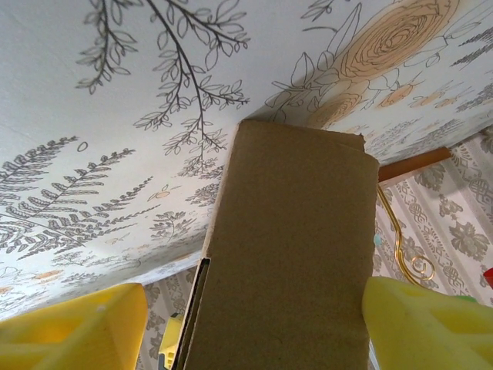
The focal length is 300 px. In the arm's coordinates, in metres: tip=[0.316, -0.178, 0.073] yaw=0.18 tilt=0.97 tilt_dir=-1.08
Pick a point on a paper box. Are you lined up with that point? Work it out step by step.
Paper box: pixel (293, 254)
Where the gripper would land if it went straight down: (254, 295)
Offset right in the image ≈ 0.016 m
Offset up in the image ≈ 0.002 m
Image right, in the arm's axes = (cos(yaw), sin(yaw)) = (cos(0.18), sin(0.18)) = (0.984, 0.179)
Image up, in the arm's axes = (-sin(yaw), cos(yaw)) = (-0.179, 0.984)
Move = offset right × image right + offset up × image up = 0.016 × (0.984, 0.179) + 0.002 × (-0.179, 0.984) = (0.015, 0.005) m
Target = tip + move = (0.316, -0.178) + (0.015, 0.005) = (0.331, -0.173) m
Length of the move = √(0.015² + 0.005²) = 0.016 m
Lined up (within 0.02 m)? 0.016 < 0.02, so yes
